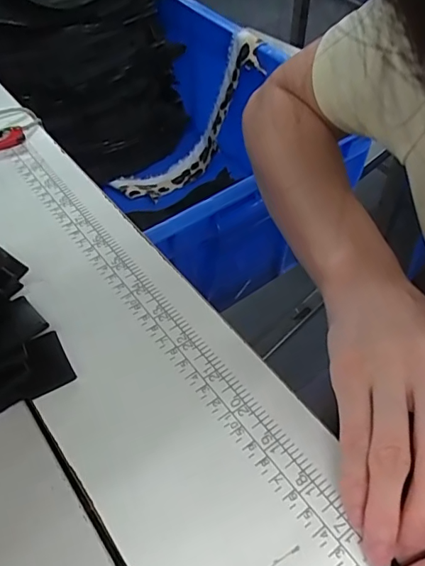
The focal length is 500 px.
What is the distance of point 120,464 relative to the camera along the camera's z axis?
24.3 cm

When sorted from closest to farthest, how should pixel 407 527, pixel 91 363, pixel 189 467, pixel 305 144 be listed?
pixel 407 527 → pixel 189 467 → pixel 91 363 → pixel 305 144

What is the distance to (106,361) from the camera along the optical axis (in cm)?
27.7

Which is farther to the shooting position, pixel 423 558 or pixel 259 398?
pixel 259 398

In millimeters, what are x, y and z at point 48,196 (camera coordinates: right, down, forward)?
(-121, -64, 366)

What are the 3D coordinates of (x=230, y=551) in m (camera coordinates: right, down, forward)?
(0.008, 0.117, 0.219)

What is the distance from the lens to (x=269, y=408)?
0.854 feet

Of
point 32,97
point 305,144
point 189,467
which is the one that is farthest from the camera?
point 32,97

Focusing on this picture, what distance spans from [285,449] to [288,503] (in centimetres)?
2.5

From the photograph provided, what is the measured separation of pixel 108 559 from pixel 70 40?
583 millimetres

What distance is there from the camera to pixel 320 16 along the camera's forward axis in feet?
4.964

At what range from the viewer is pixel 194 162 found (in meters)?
0.751

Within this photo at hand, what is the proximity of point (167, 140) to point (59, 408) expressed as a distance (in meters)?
0.600

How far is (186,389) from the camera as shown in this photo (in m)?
0.268

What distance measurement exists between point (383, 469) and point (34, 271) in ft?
0.755

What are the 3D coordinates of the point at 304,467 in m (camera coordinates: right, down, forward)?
(0.044, 0.089, 0.241)

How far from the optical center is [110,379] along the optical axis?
0.887 ft

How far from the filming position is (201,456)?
0.806 feet

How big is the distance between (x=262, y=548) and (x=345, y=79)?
281 millimetres

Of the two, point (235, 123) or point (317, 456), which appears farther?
point (235, 123)

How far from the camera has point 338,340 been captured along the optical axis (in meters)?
0.250

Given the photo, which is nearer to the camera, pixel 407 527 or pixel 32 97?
pixel 407 527

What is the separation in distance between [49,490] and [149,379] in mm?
71
